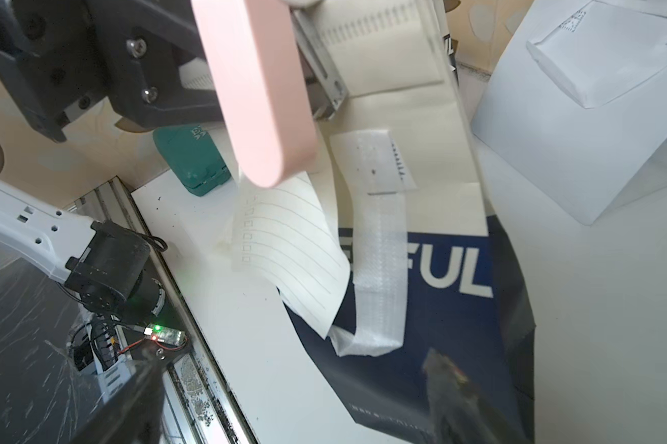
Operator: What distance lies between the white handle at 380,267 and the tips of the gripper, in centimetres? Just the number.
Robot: 7.2
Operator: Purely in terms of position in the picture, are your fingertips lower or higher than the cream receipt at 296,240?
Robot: Lower.
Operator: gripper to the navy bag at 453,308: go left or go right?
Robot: right
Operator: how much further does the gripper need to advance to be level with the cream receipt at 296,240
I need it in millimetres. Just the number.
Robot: 82
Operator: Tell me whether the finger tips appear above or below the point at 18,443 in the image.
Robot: Above.
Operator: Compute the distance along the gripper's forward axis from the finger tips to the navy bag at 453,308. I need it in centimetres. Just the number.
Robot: 4.2
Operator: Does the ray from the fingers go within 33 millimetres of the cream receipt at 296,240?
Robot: Yes.
